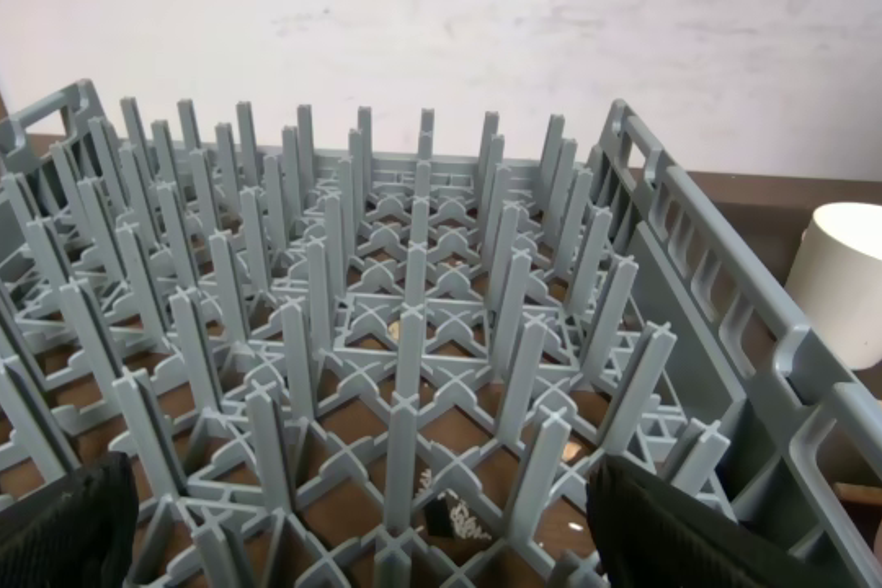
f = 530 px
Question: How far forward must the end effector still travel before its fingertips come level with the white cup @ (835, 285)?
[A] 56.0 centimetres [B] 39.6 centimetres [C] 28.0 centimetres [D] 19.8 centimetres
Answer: D

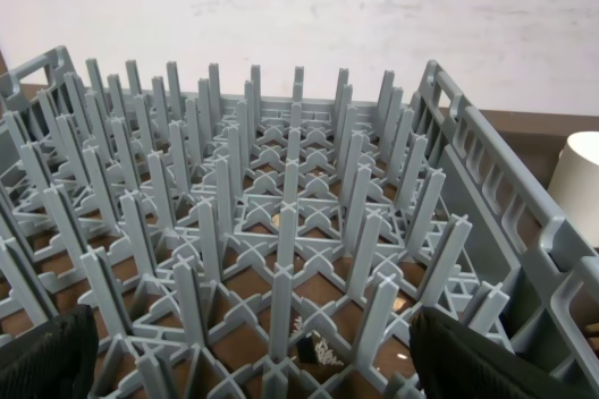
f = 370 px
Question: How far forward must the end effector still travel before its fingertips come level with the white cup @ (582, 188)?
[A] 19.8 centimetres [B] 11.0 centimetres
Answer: A

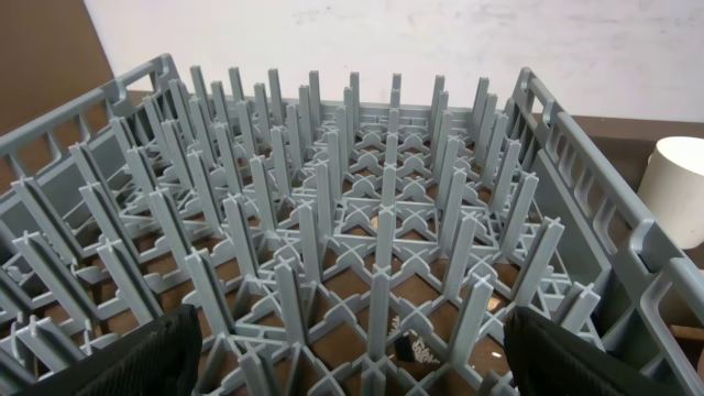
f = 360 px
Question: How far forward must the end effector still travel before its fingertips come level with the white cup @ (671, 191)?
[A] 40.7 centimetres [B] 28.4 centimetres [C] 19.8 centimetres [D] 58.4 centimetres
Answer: C

